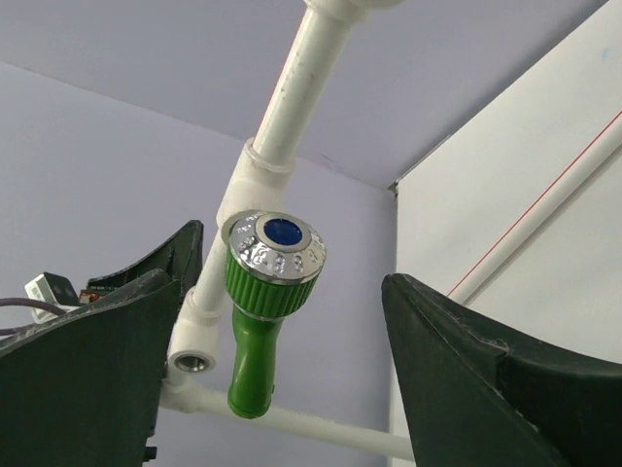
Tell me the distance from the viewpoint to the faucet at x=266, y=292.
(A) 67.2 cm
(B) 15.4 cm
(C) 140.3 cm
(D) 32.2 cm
(B)

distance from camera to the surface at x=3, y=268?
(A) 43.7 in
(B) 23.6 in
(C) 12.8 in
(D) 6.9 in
(B)

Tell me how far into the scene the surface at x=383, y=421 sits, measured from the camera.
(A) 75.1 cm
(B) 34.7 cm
(A)

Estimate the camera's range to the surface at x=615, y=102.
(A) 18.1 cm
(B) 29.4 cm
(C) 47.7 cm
(C)

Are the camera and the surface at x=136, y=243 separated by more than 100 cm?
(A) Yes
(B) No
(B)

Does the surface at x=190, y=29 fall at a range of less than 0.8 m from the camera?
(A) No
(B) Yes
(B)

